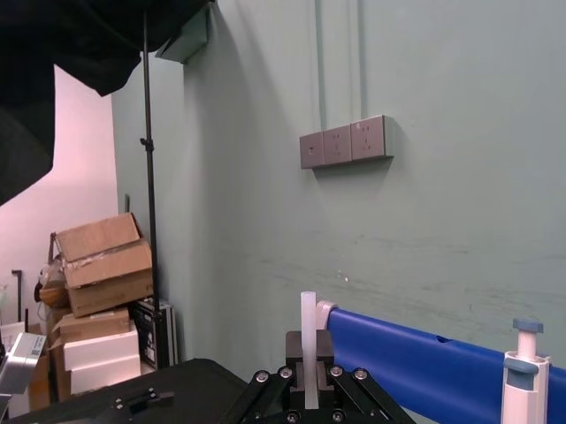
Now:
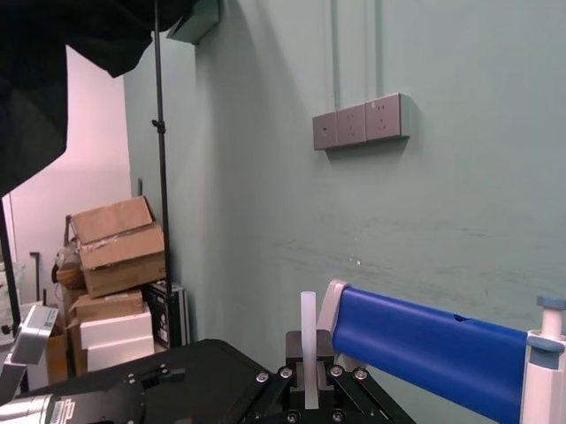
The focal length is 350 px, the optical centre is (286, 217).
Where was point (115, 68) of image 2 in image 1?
[103, 87]
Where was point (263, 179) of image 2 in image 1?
[252, 197]
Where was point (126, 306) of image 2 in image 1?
[112, 324]
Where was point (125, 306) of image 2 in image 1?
[110, 325]
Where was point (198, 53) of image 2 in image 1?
[186, 72]
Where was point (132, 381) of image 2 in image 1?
[119, 406]
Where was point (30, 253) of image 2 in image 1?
[12, 272]
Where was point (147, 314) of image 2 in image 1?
[133, 332]
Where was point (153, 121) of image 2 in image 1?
[141, 139]
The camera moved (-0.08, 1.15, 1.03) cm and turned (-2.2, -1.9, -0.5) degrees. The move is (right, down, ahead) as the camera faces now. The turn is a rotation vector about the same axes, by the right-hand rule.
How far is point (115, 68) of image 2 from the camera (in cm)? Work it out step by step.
Same point in image 1: (103, 87)
Lens distortion: small
Without the rotation = (103, 87) rotated by (2.2, 1.9, 0.5) degrees = (116, 72)
Parallax in y = 72 − 68 = 4 px, too small to triangulate
Depth ≈ 111.5 cm
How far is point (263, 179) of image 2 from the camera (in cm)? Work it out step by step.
Same point in image 1: (252, 197)
Lens distortion: small
Without the rotation = (252, 197) rotated by (2.2, 1.9, 0.5) degrees = (264, 183)
Parallax in y = 183 − 179 = 4 px, too small to triangulate
Depth ≈ 115.7 cm
